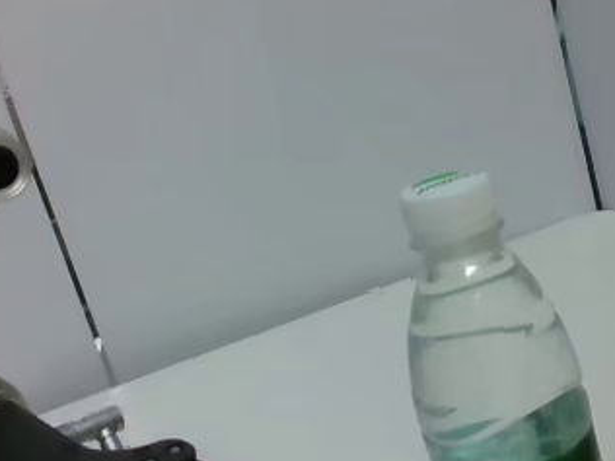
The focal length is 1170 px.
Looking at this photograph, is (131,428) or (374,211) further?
(374,211)

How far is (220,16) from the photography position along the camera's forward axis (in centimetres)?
84.7

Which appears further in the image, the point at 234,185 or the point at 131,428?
the point at 234,185

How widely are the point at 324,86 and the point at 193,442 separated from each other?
293 mm

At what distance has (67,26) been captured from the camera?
82.6 cm

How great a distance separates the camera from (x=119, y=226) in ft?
2.824

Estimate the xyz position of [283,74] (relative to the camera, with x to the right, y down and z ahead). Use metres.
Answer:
(-0.017, -0.113, 0.864)

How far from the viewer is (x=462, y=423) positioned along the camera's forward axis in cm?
38.8

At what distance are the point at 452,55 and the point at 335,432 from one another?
34.5cm

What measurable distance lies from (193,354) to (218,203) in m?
0.116

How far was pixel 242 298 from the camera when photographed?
0.892 meters

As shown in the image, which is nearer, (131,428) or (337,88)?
(131,428)

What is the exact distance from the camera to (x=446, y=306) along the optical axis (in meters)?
0.390

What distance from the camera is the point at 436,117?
2.941 ft

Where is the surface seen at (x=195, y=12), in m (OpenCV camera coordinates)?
(-0.078, -0.153, 0.842)

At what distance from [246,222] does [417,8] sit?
0.668ft

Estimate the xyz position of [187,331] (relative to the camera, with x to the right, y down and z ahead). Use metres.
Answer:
(-0.089, 0.076, 0.887)

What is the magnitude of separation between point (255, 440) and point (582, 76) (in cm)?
39.6

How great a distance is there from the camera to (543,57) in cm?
90.6

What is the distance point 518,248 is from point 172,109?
0.281 meters

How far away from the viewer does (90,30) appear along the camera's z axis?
2.722 ft
